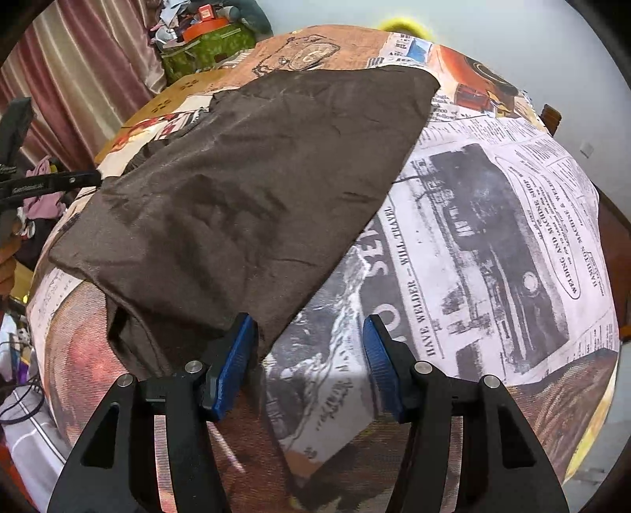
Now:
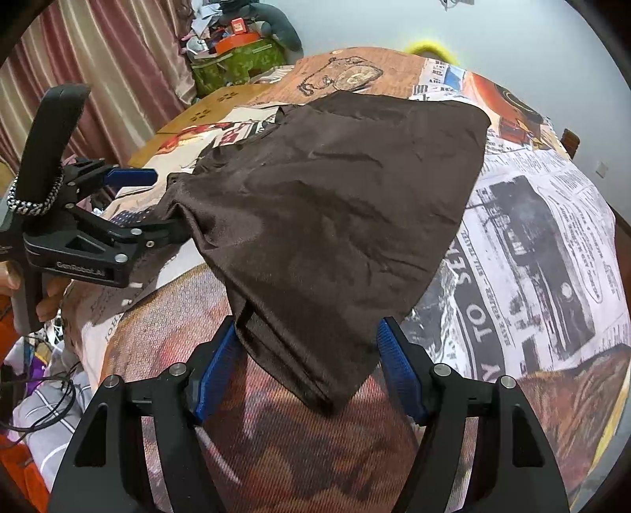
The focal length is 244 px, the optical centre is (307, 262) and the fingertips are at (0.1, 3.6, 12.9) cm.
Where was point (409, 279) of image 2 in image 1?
[296, 278]
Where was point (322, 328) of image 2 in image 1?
[186, 339]
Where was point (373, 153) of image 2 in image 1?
[285, 133]
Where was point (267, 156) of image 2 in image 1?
[183, 150]
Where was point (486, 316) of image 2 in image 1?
[401, 319]
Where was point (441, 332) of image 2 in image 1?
[332, 340]
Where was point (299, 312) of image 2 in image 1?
[164, 323]
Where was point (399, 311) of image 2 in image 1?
[275, 314]
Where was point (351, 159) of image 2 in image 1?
[258, 143]
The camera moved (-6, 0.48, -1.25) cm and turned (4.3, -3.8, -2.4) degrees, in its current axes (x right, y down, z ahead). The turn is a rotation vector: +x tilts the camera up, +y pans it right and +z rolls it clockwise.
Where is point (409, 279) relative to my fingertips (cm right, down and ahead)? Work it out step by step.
Same point in image 1: (296, 278)
Lens distortion: small
Without the rotation = (296, 278) rotated by (-4.3, 3.8, 2.4) degrees = (311, 296)
Shift in x = 311 - 409 = -98 px
Pixels from centre = 311 - 307 = 4 px
Depth = (focal length * move right - pixels from centre * move ahead) / shift = (244 * (-6) - 4 * (-1.25)) / (-98) = (-1464 - (-5)) / (-98) = -1459 / (-98) = 14.9 cm
Right of the camera ≈ 6.7 cm
Down from the camera ≈ 1.1 cm
Offset = (right, down, depth) - fingertips = (6.7, 1.1, 14.9) - (0.1, 3.6, 12.9) = (6.6, -2.5, 2.0) cm
Between the fingers? no
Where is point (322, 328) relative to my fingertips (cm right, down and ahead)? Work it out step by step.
Same point in image 1: (186, 339)
Lens distortion: too large to triangulate
Depth by eye ≈ 10.9 cm
Right of the camera = (x - centre x) * depth / focal length = (322 - 307) * 10.9 / 244 = 0.7 cm
Down from the camera = (y - centre y) * depth / focal length = (328 - 262) * 10.9 / 244 = 2.9 cm
Offset = (right, down, depth) - fingertips = (0.7, 2.9, 10.9) - (0.1, 3.6, 12.9) = (0.6, -0.7, -2.0) cm
Between the fingers? maybe
